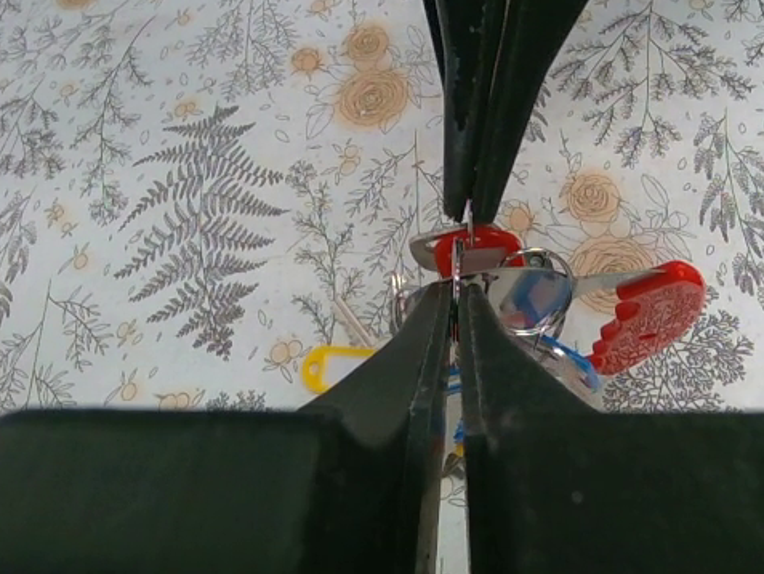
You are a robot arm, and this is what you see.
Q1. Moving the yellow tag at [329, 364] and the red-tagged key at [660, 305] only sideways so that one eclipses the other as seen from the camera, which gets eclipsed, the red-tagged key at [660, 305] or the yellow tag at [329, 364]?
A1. the yellow tag

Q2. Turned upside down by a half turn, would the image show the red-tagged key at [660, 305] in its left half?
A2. yes

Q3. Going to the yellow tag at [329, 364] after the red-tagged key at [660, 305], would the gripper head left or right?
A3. left

